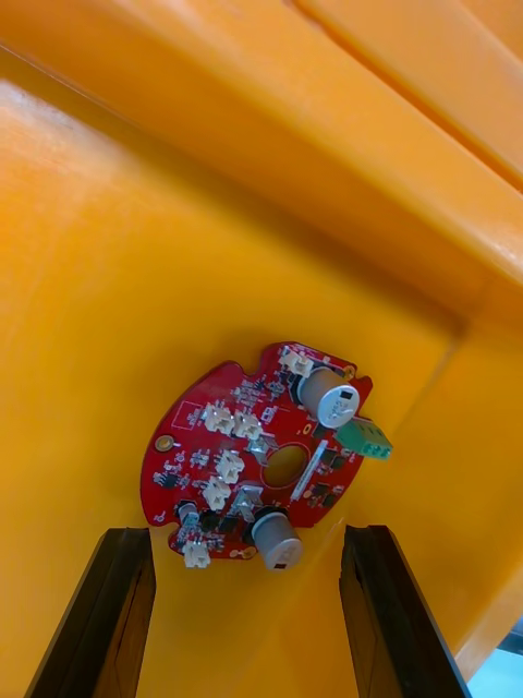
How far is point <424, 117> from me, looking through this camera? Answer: 7.5 cm
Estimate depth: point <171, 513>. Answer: 15.1 cm
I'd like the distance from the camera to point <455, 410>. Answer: 16.1 cm
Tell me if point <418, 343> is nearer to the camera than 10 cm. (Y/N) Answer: N
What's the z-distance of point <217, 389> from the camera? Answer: 13.8 cm
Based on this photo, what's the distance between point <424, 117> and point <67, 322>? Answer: 11.1 cm
